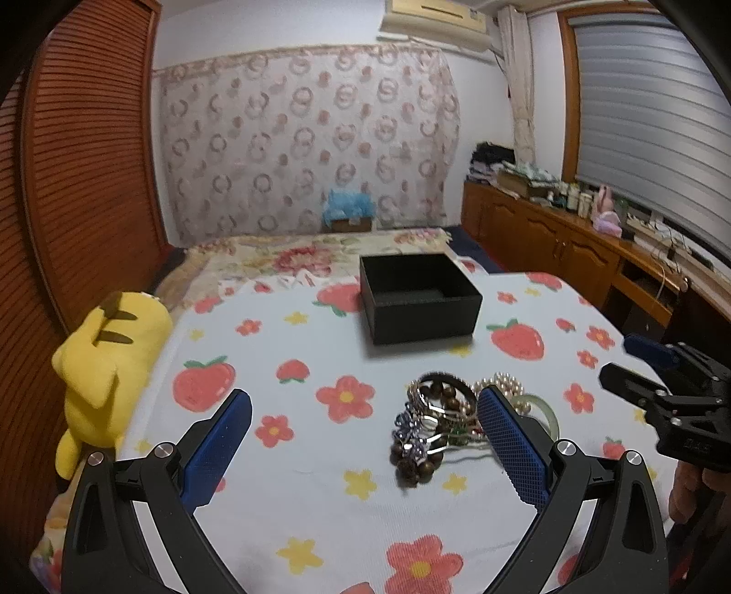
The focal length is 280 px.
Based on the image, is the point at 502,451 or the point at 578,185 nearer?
the point at 502,451

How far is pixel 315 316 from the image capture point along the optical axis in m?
0.369

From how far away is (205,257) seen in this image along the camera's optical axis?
1142 mm

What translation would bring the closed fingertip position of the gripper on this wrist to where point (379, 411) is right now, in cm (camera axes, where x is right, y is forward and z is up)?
(1.3, 11.8, -5.8)

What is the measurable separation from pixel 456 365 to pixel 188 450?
0.906ft

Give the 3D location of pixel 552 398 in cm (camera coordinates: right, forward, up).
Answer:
(20.3, 24.5, -9.5)

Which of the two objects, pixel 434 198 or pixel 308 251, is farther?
pixel 434 198

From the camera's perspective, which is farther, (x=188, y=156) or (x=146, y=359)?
(x=188, y=156)

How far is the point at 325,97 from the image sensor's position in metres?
1.592

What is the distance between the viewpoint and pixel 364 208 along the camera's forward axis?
2025 millimetres

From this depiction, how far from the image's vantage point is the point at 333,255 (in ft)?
4.090

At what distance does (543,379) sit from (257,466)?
1.003ft

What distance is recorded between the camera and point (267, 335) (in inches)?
13.29

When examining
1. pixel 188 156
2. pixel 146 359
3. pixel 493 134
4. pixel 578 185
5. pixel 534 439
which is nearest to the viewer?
pixel 534 439

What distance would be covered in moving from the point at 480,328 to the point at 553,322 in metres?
0.131

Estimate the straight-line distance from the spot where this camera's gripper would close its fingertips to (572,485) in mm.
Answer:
100

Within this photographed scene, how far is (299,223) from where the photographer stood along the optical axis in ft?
6.847

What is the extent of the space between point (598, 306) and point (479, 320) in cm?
120.9

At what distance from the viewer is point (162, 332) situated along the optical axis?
0.534 metres

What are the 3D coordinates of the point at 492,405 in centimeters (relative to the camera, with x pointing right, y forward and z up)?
(4.9, 9.6, -3.6)

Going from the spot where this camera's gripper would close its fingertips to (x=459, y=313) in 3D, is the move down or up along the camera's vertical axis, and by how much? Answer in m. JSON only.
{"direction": "up", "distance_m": 0.032}

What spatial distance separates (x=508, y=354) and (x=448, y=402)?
12.0 cm

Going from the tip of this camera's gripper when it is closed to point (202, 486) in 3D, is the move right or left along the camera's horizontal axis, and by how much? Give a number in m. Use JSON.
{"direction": "left", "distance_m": 0.048}

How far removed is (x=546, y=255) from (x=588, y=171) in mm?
789

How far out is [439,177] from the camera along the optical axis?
2.037 m

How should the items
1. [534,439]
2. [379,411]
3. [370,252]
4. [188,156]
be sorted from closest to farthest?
[534,439] < [379,411] < [370,252] < [188,156]

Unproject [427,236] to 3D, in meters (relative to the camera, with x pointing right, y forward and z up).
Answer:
(0.340, 1.466, 0.406)
